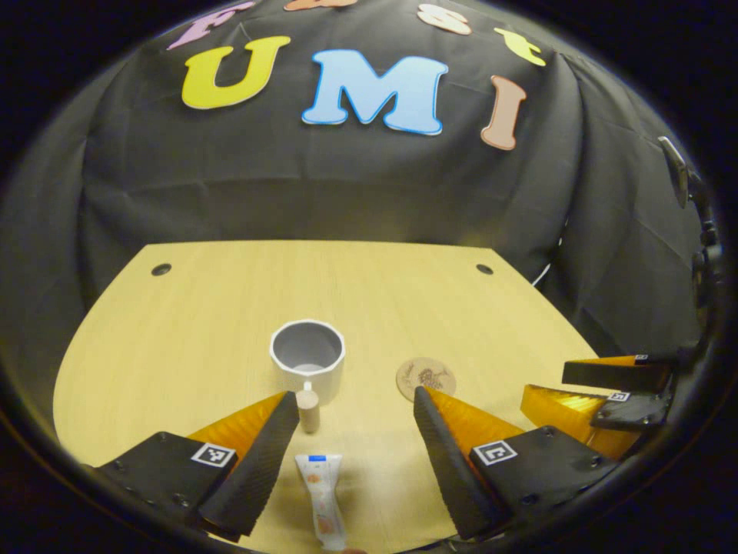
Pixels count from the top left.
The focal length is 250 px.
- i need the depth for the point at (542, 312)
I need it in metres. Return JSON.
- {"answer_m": 0.505}
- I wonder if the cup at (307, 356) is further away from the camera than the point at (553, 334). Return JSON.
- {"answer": false}
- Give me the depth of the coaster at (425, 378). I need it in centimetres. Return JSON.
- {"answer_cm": 31.4}
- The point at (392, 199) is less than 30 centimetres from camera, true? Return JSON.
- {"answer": false}
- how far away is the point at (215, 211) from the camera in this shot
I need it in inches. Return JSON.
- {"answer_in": 21.2}
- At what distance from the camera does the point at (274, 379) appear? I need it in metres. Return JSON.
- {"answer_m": 0.277}
